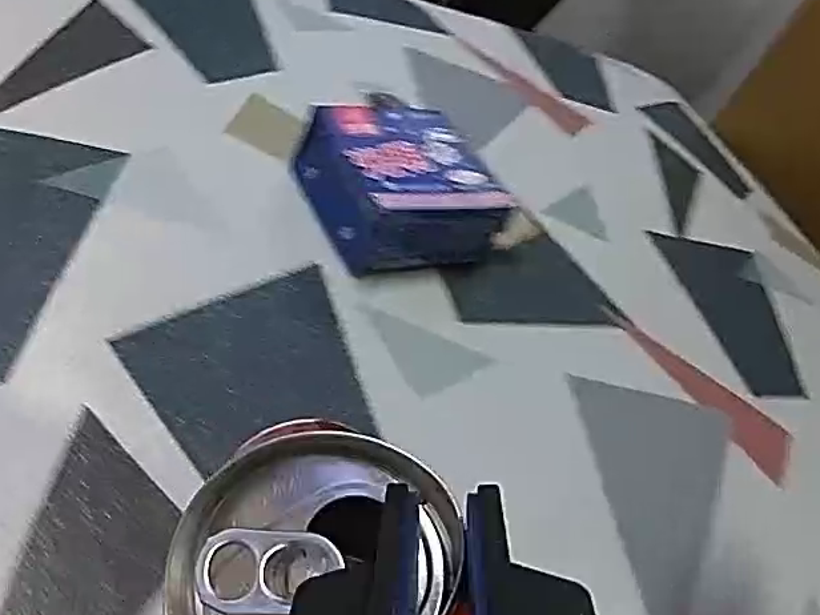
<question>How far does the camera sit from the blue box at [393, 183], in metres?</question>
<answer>0.37 metres</answer>
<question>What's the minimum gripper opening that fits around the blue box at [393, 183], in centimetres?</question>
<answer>9 centimetres</answer>
